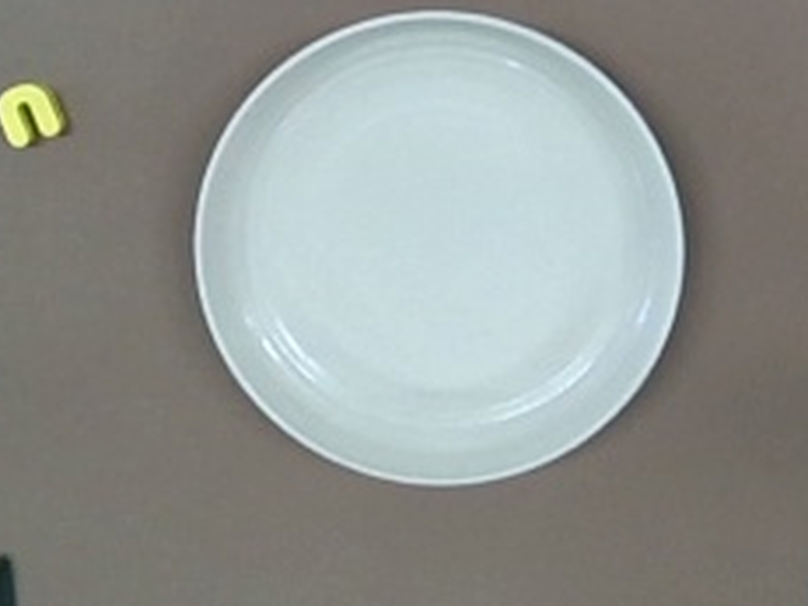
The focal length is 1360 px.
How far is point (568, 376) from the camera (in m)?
0.57
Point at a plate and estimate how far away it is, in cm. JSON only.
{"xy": [442, 236], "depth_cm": 56.7}
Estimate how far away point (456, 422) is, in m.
0.58
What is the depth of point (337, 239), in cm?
56.8
